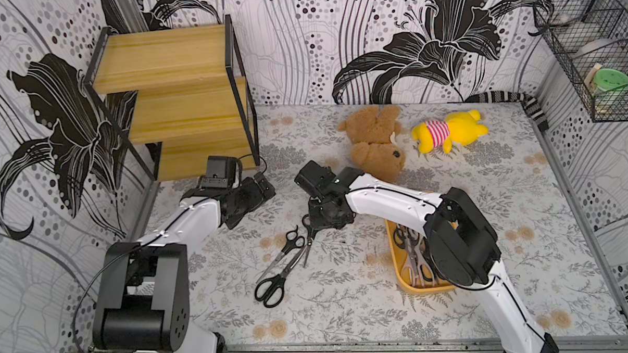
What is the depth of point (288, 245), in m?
0.932
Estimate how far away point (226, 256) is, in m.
0.921
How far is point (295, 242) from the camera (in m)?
0.941
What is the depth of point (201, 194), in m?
0.674
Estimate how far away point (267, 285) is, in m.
0.874
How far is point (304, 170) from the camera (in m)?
0.789
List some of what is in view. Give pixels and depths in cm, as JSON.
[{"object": "wooden shelf black frame", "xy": [192, 115], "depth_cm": 98.8}, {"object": "yellow plush toy", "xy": [427, 136], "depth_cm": 107.3}]
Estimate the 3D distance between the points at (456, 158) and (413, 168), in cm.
13.5
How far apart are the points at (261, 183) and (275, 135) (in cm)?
31.7
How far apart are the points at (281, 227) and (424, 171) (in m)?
0.422
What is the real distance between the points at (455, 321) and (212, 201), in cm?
57.7
